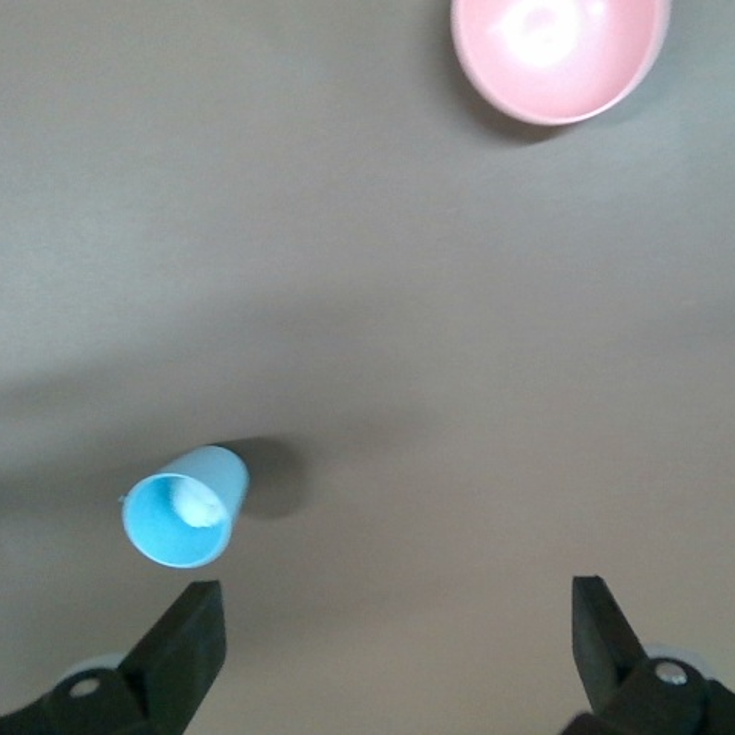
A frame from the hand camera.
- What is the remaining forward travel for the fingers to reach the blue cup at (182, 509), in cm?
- 30.4 cm
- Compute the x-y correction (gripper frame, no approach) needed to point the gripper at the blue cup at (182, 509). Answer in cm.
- left: 19.3 cm, then down: 8.8 cm
